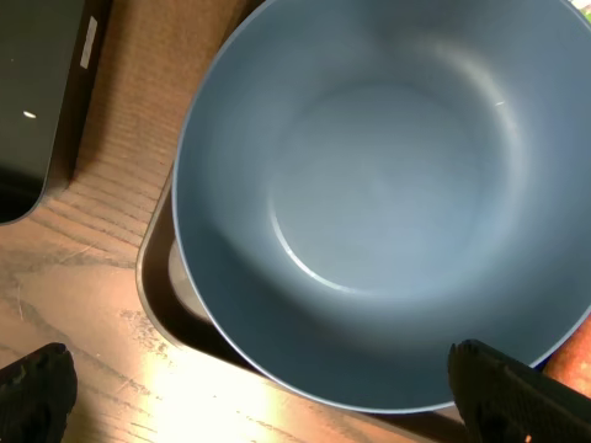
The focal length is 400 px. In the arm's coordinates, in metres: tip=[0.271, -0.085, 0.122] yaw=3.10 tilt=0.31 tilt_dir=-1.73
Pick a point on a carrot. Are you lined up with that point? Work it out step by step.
Carrot: at (578, 367)
Spot straight below the gripper: (248, 253)
Error right in the picture ≈ 0.180 m
Error up in the picture ≈ -0.061 m
Picture right, in the arm's axes = (cos(yaw), sin(yaw)) = (cos(3.10), sin(3.10)) = (-0.999, 0.042)
Picture up, in the arm's axes = (-sin(yaw), cos(yaw)) = (-0.042, -0.999)
Move = error right * picture right + error up * picture up = 0.180 * (-0.999, 0.042) + (-0.061) * (-0.042, -0.999) = (-0.177, 0.068) m
Target = tip + move = (0.271, -0.085) + (-0.177, 0.068) = (0.094, -0.017) m
Distance to move = sqrt((-0.177)^2 + 0.068^2) = 0.190 m
Lined up (within 0.02 m)? 0.190 >= 0.02, so no
